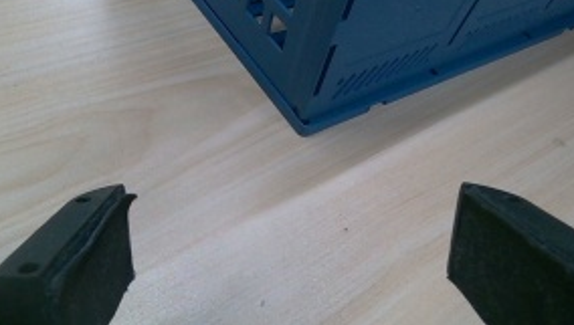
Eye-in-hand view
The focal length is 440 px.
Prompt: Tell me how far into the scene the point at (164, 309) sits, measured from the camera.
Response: 13.7 centimeters

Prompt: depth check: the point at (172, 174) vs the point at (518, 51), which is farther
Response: The point at (518, 51)

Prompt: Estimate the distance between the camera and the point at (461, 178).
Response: 20.1 centimeters

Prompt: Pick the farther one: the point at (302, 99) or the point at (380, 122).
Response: The point at (380, 122)

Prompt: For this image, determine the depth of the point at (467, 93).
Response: 23.7 centimeters

